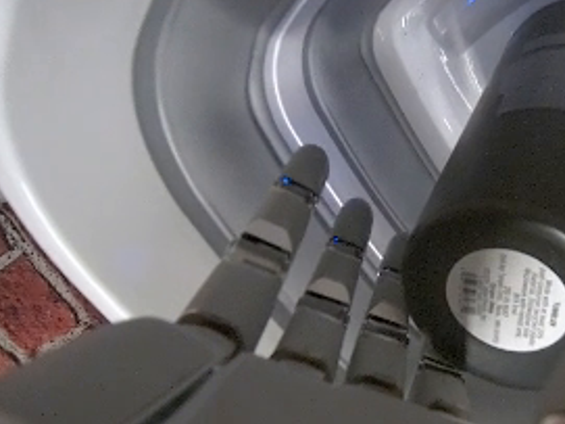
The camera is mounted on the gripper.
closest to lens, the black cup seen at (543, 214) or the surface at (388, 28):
black cup seen at (543, 214)
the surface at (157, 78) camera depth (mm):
186
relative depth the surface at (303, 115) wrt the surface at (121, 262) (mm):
47
